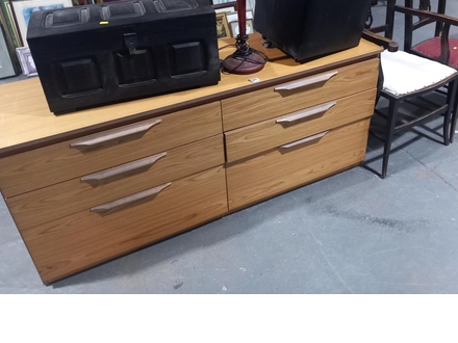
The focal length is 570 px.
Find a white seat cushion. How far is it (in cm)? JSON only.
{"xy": [410, 72], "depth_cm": 242.0}
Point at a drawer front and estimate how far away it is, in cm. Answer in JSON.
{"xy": [113, 182], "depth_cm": 191.8}
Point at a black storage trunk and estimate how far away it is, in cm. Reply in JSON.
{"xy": [123, 49], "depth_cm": 181.2}
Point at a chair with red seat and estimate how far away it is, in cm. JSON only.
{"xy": [440, 40], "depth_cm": 268.2}
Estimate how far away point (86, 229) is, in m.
1.961
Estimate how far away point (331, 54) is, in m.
2.162
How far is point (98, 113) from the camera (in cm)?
184.5
